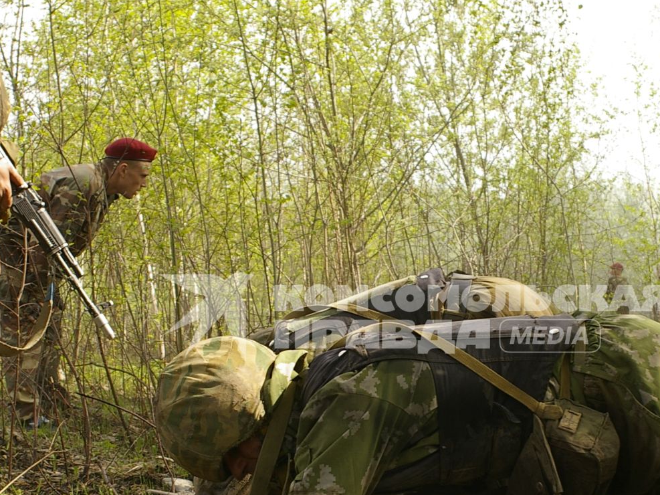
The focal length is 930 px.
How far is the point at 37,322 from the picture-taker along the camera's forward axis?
12.4ft

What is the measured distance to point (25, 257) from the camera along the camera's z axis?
414 cm

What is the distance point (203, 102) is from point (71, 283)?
258 centimetres

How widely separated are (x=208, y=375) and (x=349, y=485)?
51cm

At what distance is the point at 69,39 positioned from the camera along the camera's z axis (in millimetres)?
6637

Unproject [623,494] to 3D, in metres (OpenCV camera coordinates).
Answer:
(0.79, 0.66, 2.40)

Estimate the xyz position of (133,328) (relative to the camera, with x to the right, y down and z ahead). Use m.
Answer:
(-1.16, 0.49, 5.62)

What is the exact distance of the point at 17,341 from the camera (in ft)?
15.0

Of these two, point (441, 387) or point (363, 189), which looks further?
point (363, 189)

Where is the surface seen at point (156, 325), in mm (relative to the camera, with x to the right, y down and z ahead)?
(-1083, 496, 5951)

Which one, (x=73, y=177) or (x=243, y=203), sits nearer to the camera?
(x=73, y=177)

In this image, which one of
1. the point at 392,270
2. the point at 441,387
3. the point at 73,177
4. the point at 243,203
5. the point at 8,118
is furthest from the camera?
the point at 392,270

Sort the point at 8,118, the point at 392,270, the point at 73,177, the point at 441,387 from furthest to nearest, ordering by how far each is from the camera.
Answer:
the point at 392,270
the point at 73,177
the point at 8,118
the point at 441,387

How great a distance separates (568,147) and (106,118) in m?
4.55

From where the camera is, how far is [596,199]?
1238 cm

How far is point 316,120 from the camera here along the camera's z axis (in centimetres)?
665

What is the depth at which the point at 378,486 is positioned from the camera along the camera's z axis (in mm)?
2501

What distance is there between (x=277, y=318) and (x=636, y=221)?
20.9 ft

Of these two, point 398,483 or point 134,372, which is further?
point 134,372

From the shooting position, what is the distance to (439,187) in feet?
28.3

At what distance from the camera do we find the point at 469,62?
7.76m

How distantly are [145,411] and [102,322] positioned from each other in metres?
1.86

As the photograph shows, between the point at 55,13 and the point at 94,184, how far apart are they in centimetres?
134
